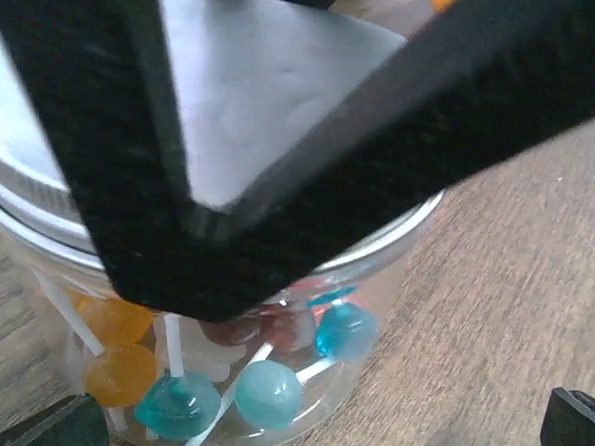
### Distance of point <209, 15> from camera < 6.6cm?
no

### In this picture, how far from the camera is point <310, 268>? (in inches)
about 1.9in

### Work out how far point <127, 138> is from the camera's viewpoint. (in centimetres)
about 3.9cm

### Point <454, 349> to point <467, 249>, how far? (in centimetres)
about 4.4cm

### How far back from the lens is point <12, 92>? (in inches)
about 2.8in

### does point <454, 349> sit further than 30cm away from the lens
no

